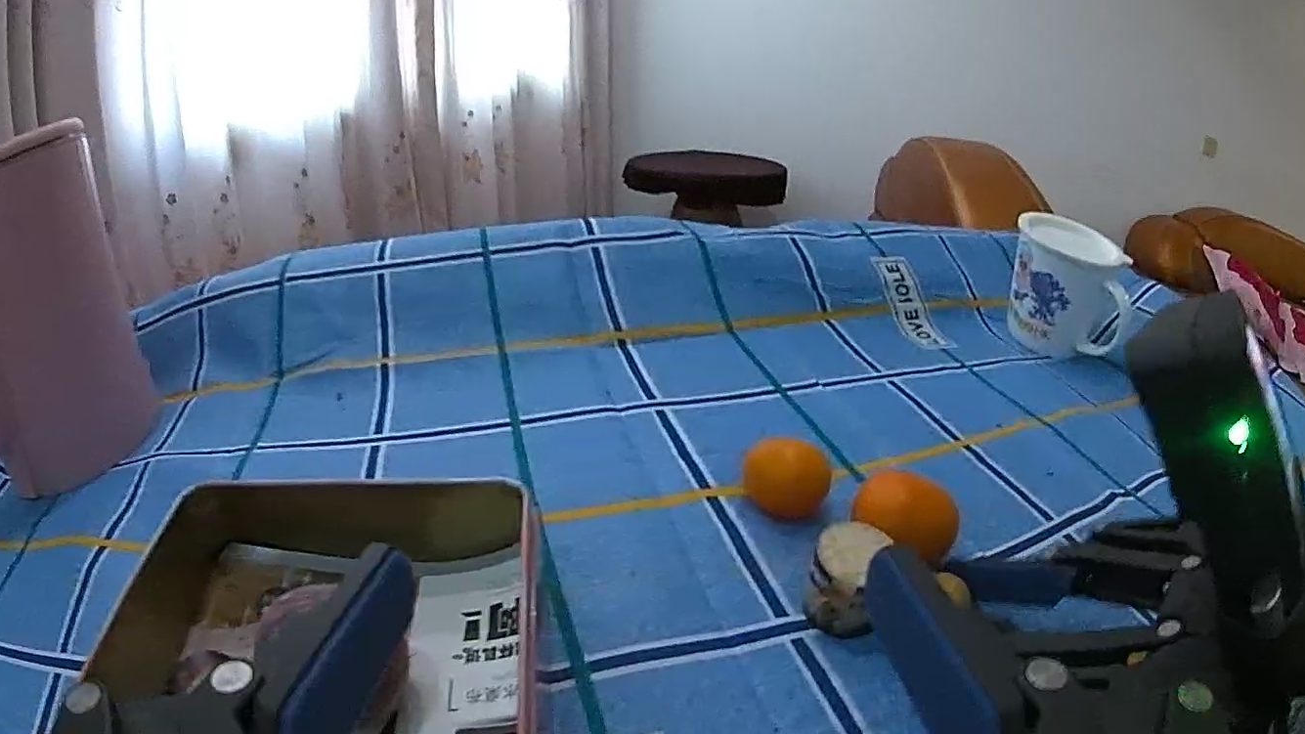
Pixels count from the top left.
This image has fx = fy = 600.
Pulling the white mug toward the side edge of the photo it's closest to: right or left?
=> right
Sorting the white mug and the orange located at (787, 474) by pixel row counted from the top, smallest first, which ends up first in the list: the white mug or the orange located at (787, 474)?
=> the white mug
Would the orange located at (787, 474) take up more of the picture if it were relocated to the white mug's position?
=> no
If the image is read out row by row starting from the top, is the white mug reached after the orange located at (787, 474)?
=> no
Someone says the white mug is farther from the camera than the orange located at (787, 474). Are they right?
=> yes
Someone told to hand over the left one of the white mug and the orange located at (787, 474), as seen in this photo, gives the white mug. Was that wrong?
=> yes
